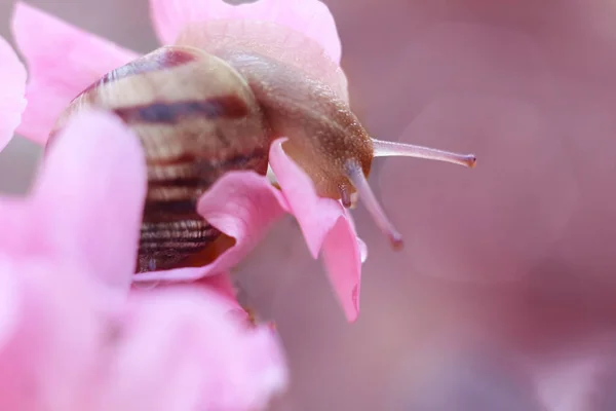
i need the depth for the pink petal at pixel (321, 229)
No need to be exact. Tell me briefly.
8 centimetres or so.

